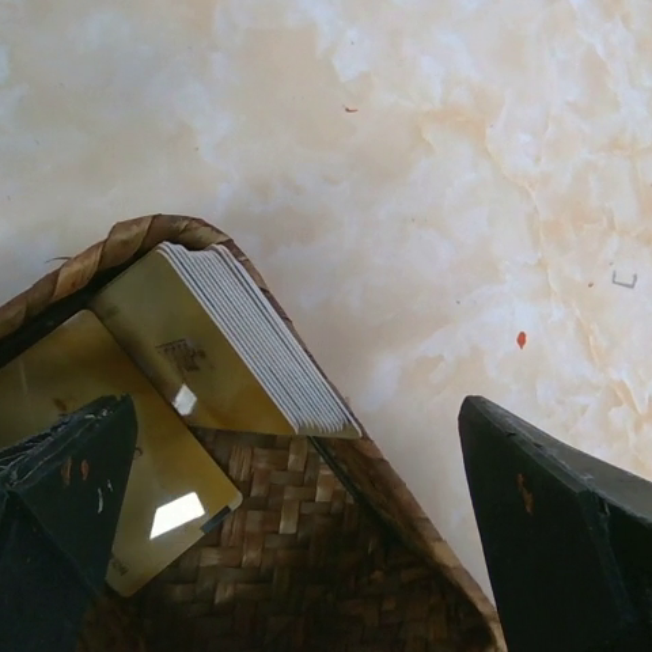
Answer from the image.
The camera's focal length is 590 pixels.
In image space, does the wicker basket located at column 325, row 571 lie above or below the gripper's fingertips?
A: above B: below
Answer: B
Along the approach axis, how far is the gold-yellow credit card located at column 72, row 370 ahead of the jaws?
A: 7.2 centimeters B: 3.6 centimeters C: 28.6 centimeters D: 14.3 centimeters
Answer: B
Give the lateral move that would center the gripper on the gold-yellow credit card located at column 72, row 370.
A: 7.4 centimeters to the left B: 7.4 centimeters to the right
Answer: A
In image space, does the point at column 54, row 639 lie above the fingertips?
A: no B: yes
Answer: A
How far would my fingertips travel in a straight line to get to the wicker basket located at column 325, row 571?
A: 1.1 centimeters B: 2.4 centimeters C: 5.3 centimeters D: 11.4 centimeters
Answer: D
